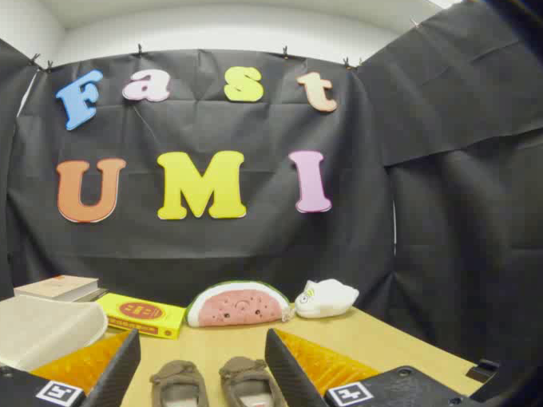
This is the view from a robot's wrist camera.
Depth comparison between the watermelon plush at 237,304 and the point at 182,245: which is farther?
The point at 182,245
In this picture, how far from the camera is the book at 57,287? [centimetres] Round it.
52 cm
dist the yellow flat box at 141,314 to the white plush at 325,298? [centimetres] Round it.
53 cm
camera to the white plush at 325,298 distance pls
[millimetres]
711 mm
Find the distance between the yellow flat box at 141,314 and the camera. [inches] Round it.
22 in
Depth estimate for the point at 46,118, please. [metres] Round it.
0.87 m
